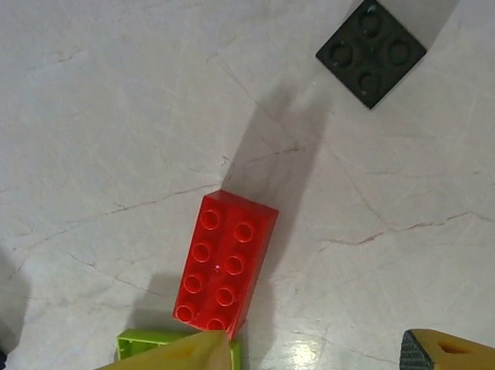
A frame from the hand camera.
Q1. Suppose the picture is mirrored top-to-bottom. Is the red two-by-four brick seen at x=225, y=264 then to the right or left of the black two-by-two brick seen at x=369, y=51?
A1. left

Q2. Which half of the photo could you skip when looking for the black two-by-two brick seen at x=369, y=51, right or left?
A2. left

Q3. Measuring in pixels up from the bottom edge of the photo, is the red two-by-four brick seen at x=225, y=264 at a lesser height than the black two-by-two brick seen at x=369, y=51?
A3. yes

